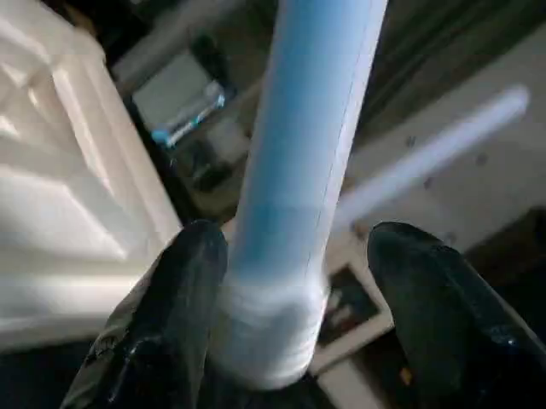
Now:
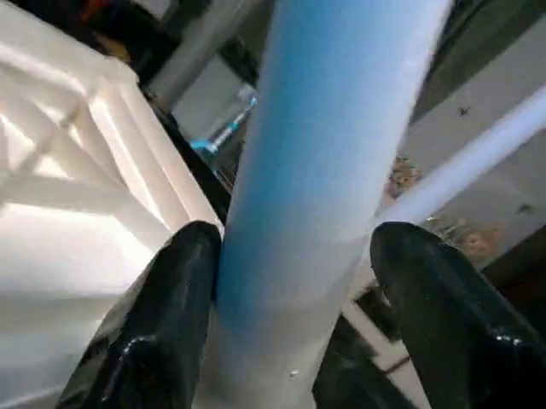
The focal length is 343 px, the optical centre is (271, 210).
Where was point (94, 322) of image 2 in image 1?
[38, 275]
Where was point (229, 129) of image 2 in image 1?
[191, 124]
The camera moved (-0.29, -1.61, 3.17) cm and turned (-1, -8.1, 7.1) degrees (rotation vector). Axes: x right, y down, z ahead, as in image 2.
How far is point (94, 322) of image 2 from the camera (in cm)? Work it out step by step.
Same point in image 1: (38, 275)
Lens distortion: small
Without the rotation = (38, 275) rotated by (1, 8.1, -7.1) degrees = (112, 287)
Parallax in y = 287 - 322 = -35 px
Pixels from centre = 287 - 210 = 77 px
Depth = (focal length * move down - pixels from centre * move ahead) / parallax = (343 * (-1.61) - 77 * 3.17) / (-35) = (-552.23 - 244.09) / (-35) = -796.32 / (-35) = 22.8 cm
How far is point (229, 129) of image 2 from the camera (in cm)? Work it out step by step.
Same point in image 1: (191, 124)
Lens distortion: small
Without the rotation = (191, 124) rotated by (1, 8.1, -7.1) degrees = (230, 127)
Parallax in y = 127 - 129 = -2 px, too small to triangulate
Estimated depth: about 238.7 cm
